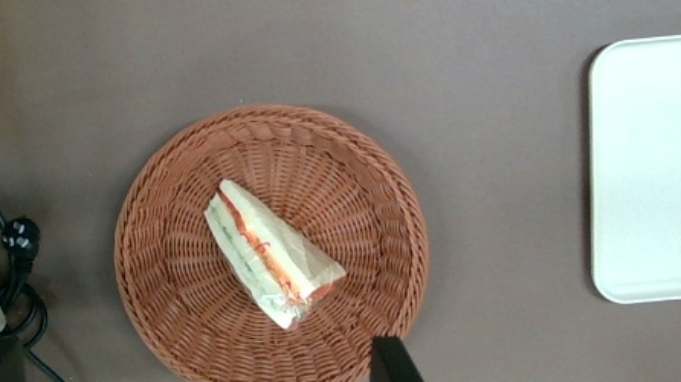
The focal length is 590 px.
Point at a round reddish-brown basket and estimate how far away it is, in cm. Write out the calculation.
Location: (177, 294)
Endpoints: (163, 361), (379, 145)
Apparent span = sqrt((379 - 163)^2 + (361 - 145)^2) = 305 px
Real span ≈ 29.2 cm
Depth = focal length * real span / apparent span = 590 * 29.2 / 305 = 56.5 cm
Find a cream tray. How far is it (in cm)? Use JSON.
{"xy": [674, 171], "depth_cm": 58.6}
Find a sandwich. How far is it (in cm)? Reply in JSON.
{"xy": [271, 257], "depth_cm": 50.2}
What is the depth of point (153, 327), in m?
0.572
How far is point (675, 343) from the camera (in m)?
0.615
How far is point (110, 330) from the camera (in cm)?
62.5
